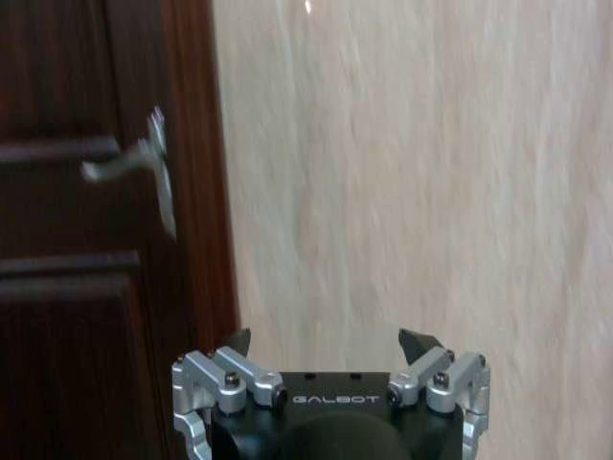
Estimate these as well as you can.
Of the pair point (277, 175) and point (76, 128), the one farther out is point (76, 128).
The real-world distance between point (457, 138) and point (434, 371) is approximately 0.276 meters.
Comparing how far point (197, 406) and point (91, 368) are from the camera, the farther is point (91, 368).
In this photo, of point (434, 371) and point (457, 138), the one closer to the camera is point (434, 371).
Measured point to point, point (504, 149) and point (91, 368) are 0.674 meters apart.
Point (504, 149) sits 0.357 meters from the camera.
The segment joining point (277, 175) and point (197, 406) has a length of 0.254 meters.
